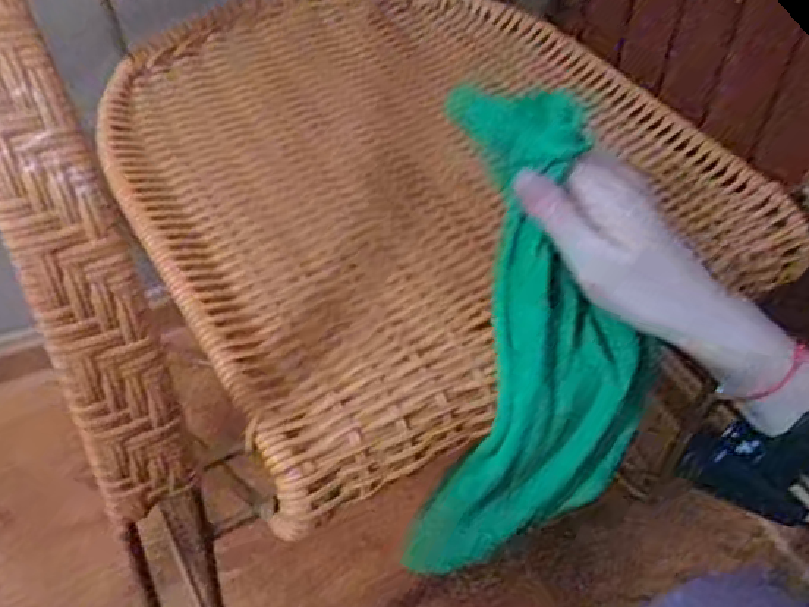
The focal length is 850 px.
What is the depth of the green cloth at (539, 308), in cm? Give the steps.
Opposite edges: (533, 90), (487, 560)
Real span ≈ 27.9 cm
Span in pixels = √((533 - 487)² + (560 - 90)²) = 472 px
Distance from the camera = focal length × real span / span in pixels = 850 × 27.9 / 472 = 50.2 cm
